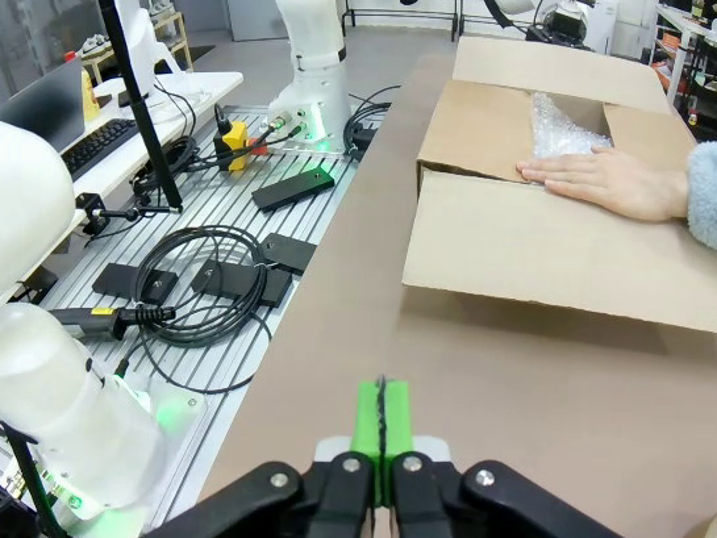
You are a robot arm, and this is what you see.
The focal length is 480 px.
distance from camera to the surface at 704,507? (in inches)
11 in or so.
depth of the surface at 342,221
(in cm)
Estimated at 58 cm.
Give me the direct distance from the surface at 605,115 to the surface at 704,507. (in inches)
My estimate is 20 in.
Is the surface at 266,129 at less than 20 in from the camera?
no
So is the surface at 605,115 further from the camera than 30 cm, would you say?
yes
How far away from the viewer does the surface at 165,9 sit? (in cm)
304 cm, roughly.
